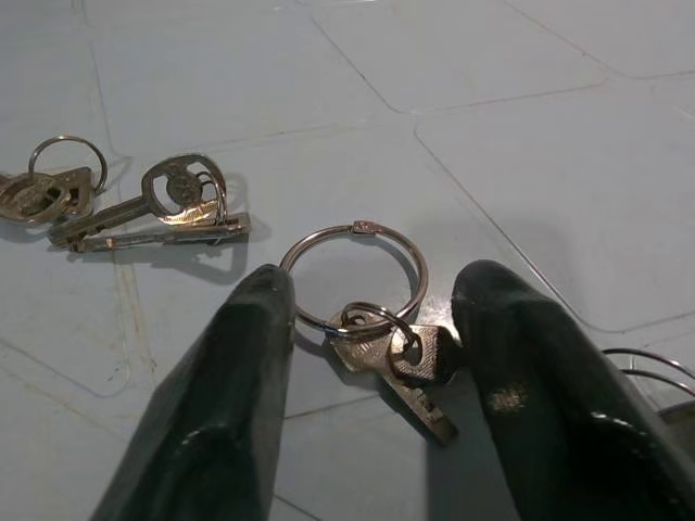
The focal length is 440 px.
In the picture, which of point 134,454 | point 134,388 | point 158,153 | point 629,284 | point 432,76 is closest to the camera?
point 134,454

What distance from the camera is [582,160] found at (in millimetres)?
163

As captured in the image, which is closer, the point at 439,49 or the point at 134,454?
the point at 134,454

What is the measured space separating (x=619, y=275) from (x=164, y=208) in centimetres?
13.4

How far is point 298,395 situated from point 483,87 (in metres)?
0.158

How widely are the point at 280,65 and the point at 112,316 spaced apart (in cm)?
13.6

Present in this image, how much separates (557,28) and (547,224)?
155mm

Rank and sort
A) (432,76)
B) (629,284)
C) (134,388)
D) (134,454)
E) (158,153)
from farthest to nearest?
(432,76)
(158,153)
(629,284)
(134,388)
(134,454)

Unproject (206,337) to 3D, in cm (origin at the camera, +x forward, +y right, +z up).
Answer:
(7.1, -2.2, -1.3)

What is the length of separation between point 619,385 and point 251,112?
6.17 inches

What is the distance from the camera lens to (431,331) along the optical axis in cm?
11.0

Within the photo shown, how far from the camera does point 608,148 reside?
0.168 m

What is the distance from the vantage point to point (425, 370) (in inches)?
4.05

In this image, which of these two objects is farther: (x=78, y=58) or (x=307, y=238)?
(x=78, y=58)

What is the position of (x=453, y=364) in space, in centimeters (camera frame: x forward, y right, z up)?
(10.5, 2.6, -2.6)

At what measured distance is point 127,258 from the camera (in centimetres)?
12.7

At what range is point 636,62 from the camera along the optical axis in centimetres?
21.4

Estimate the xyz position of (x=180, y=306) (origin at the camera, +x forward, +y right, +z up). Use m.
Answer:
(0.117, -0.044, -0.014)

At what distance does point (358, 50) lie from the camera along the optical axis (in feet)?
0.697

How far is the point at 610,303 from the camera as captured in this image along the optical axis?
0.395ft

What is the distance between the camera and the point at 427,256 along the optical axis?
12.9 centimetres

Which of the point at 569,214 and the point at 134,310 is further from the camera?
the point at 569,214

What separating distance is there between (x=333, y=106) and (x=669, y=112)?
5.57 inches
